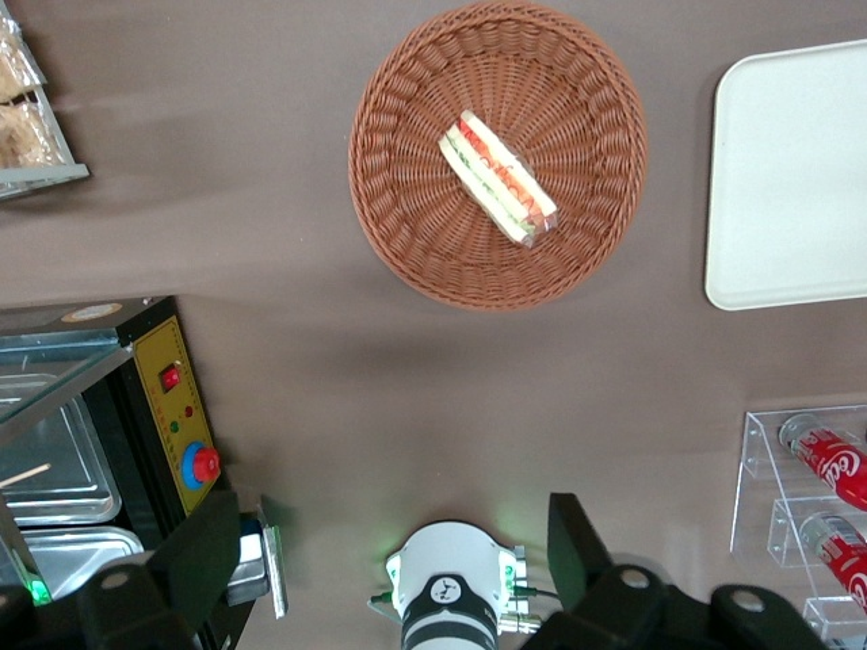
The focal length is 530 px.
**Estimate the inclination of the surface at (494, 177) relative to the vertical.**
45 deg

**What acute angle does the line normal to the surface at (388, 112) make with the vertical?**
61 deg

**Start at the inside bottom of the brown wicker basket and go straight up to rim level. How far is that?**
0.046 meters

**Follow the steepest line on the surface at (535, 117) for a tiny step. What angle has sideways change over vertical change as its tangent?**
89 deg

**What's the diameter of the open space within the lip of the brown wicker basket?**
0.274 meters

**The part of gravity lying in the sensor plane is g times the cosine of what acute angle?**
69 deg

